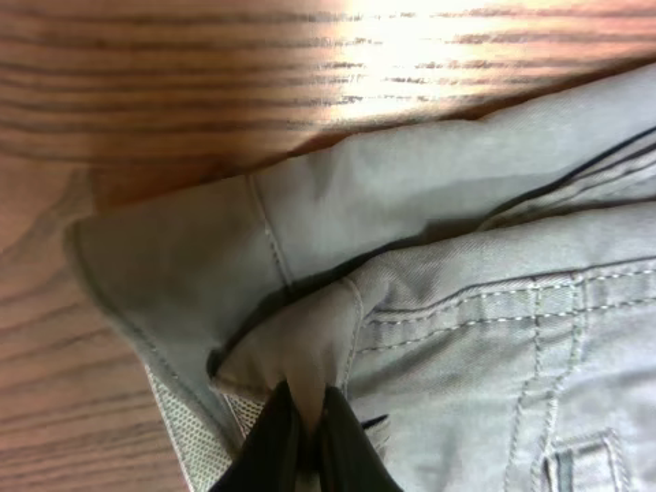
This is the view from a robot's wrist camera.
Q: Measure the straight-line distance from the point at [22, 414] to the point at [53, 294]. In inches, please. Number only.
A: 1.6
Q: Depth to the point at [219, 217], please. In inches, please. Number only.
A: 3.7
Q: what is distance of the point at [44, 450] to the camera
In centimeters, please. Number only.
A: 12.6
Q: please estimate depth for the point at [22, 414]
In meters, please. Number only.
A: 0.120
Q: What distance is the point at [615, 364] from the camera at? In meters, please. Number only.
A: 0.123
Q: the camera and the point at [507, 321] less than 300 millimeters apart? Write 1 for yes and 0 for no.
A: 1
